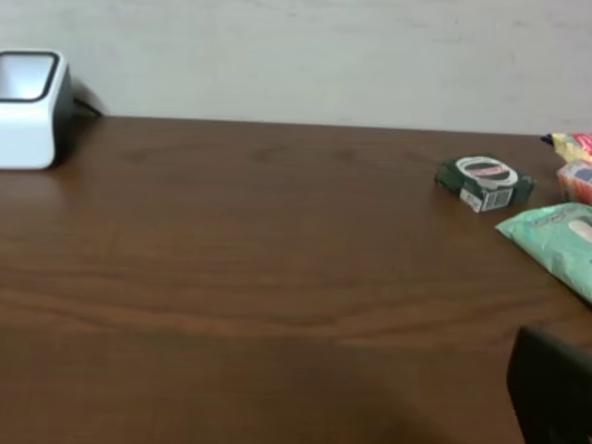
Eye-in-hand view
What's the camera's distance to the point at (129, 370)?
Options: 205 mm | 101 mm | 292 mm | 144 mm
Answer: 292 mm
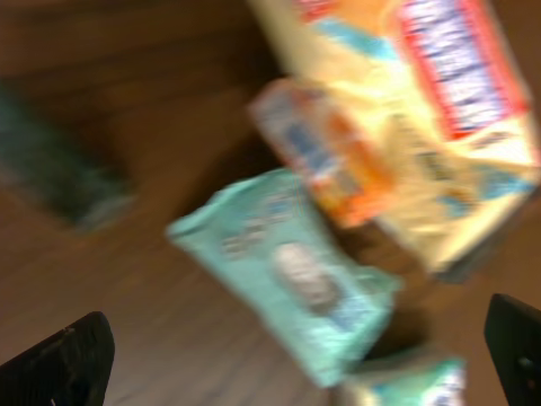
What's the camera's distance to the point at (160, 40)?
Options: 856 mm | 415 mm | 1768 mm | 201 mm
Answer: 201 mm
